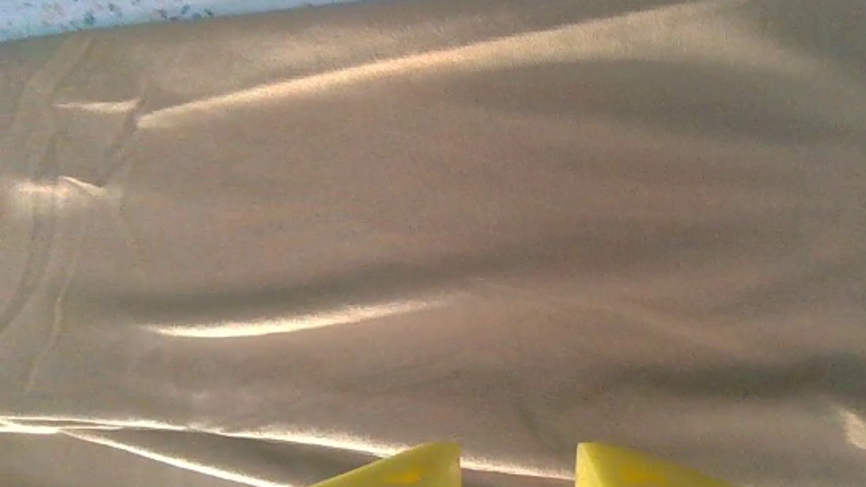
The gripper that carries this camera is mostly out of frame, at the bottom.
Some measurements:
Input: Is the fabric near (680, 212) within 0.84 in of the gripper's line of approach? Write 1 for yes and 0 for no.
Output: 0
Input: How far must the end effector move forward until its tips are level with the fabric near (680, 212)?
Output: 2.4 in or so.
